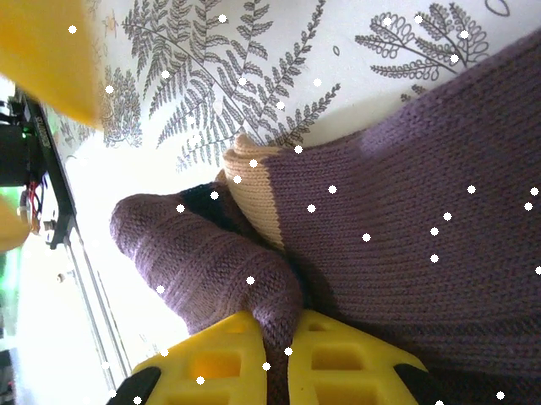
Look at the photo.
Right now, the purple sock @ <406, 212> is 49 mm from the gripper tips.
